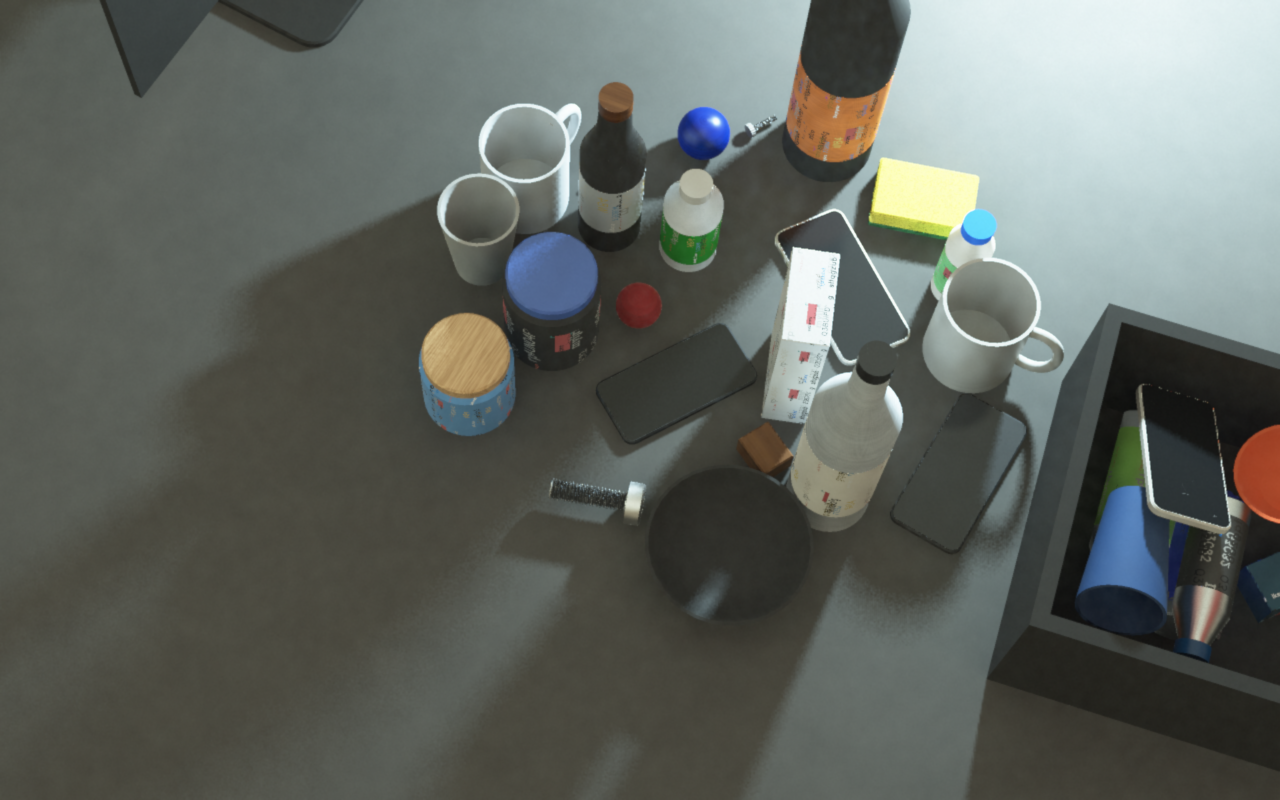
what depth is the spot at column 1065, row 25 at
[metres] 2.00 m.
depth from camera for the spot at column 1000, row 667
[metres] 1.69 m.
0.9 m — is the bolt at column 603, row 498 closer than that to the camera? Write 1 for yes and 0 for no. 0
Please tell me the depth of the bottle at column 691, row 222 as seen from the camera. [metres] 1.79 m.
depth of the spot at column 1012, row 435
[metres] 1.81 m.
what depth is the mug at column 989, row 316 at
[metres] 1.86 m.
